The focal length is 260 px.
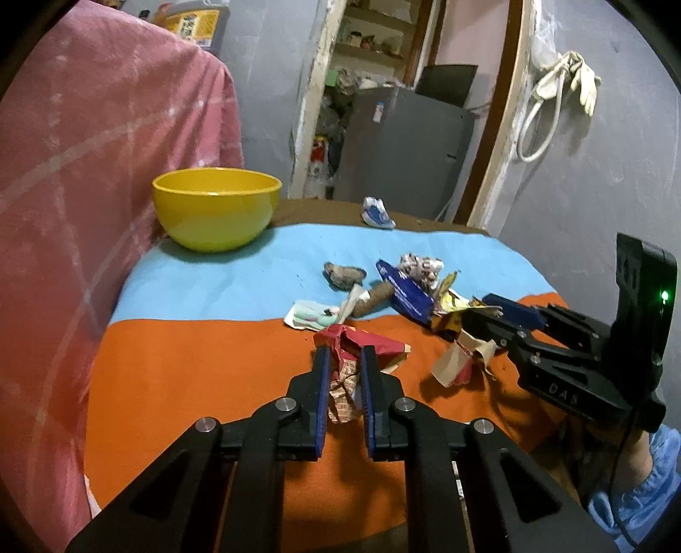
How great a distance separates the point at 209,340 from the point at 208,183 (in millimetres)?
215

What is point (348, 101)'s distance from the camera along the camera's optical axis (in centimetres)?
128.0

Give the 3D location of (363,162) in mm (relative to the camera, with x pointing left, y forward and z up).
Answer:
(-104, 1163, 602)

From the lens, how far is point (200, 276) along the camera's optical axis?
7.89 inches

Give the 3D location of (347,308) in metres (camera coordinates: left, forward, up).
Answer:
(-0.004, 0.173, -0.015)

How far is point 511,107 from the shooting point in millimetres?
638

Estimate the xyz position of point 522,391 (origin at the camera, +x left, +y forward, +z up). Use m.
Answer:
(-0.139, 0.153, -0.081)

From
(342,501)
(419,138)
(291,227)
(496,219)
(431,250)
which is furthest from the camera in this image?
(419,138)

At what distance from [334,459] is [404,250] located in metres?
0.249

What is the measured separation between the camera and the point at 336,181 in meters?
1.540

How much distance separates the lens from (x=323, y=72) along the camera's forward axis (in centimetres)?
51.7

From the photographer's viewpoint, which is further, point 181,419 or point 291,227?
point 291,227

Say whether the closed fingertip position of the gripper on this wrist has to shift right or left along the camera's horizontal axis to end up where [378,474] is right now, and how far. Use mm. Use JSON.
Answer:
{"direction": "right", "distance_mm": 19}

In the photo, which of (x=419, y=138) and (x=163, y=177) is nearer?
(x=163, y=177)

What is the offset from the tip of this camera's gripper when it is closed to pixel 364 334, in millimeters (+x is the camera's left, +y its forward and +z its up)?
(-12, 2, 10)

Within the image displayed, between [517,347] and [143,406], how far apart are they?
22.0 centimetres

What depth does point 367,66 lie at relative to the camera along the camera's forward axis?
4.708 feet

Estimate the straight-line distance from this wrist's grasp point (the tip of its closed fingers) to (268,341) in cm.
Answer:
5.7

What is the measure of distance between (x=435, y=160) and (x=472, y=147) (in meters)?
0.220

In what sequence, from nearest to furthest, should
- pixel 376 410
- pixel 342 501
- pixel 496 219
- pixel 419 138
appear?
pixel 376 410, pixel 342 501, pixel 496 219, pixel 419 138

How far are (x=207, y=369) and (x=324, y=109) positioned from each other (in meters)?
1.680

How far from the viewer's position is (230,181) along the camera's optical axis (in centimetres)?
28.4

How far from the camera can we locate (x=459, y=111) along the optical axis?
951 mm

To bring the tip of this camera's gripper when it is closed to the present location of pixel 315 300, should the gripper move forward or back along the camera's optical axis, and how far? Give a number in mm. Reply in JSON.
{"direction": "forward", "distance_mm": 78}

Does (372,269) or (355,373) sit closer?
(355,373)

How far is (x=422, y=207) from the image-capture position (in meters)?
1.246

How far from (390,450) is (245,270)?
19.6cm
